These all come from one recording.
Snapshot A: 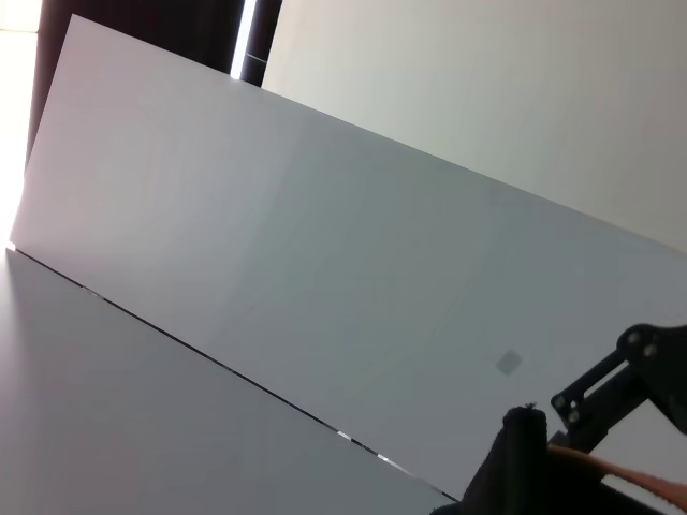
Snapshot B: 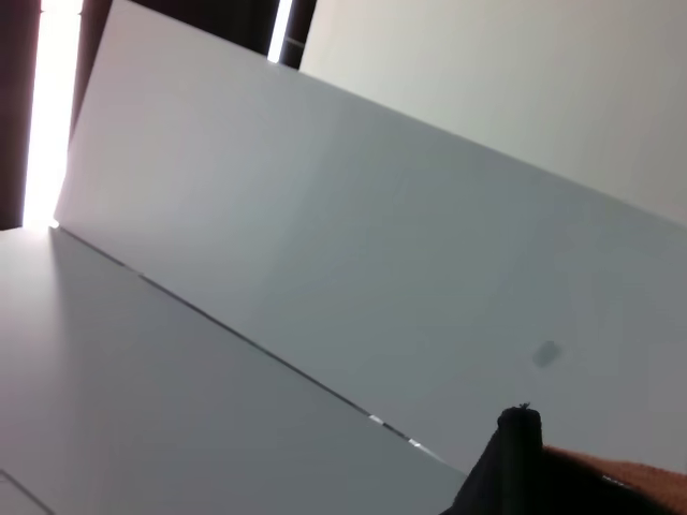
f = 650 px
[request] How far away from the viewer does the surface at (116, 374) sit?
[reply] 74.0 cm
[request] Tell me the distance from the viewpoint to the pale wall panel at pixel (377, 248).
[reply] 79.0 cm
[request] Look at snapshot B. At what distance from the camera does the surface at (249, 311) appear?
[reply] 88.0 cm
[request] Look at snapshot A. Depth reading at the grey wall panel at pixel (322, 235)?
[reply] 79.7 cm
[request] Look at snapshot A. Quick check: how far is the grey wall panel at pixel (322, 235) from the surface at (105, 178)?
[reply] 32.9 cm
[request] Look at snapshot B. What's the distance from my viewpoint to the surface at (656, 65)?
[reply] 113.4 cm
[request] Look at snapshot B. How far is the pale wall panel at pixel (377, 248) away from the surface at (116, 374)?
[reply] 33.3 cm
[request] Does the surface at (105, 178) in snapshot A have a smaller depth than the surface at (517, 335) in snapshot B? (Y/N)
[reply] N
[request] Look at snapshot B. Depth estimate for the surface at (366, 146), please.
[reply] 77.6 cm
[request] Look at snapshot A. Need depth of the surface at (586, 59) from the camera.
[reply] 135.4 cm
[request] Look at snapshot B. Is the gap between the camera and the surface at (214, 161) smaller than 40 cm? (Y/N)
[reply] N
